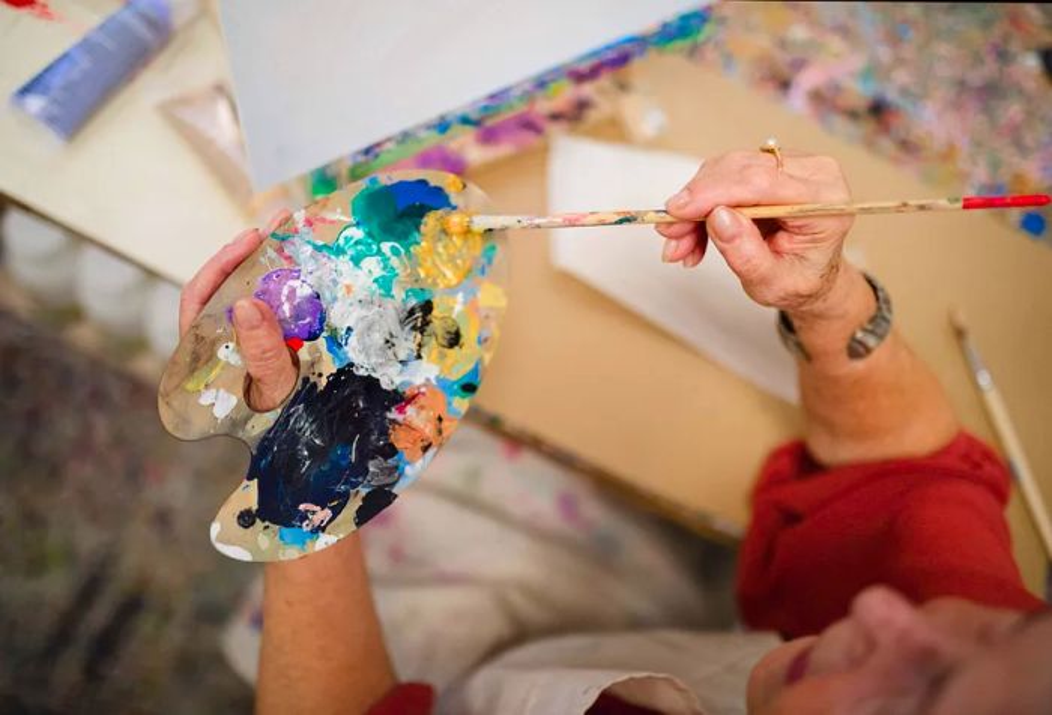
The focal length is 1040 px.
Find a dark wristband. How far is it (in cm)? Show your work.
Pixel: (858, 337)
Edge pixels: (783, 344), (891, 314)
Size in pixels = sqrt((891 - 783)^2 + (344 - 314)^2) = 112 px
Actual size: about 6.1 cm
Distance = focal length * actual size / size in pixels = 1040 * 6.1 / 112 = 56.6 cm
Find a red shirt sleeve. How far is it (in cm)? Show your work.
Pixel: (876, 535)
Edge pixels: (741, 553), (1003, 517)
Size in pixels = sqrt((1003 - 741)^2 + (553 - 517)^2) = 264 px
Actual size: about 14.7 cm
Distance = focal length * actual size / size in pixels = 1040 * 14.7 / 264 = 57.9 cm
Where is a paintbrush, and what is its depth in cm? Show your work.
Pixel: (753, 212)
Edge pixels: (442, 226), (1051, 199)
Size in pixels = sqrt((1051 - 442)^2 + (226 - 199)^2) = 610 px
Actual size: about 28.9 cm
Distance = focal length * actual size / size in pixels = 1040 * 28.9 / 610 = 49.3 cm
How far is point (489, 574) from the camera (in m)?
0.688
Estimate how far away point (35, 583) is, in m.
0.790
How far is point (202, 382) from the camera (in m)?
0.481
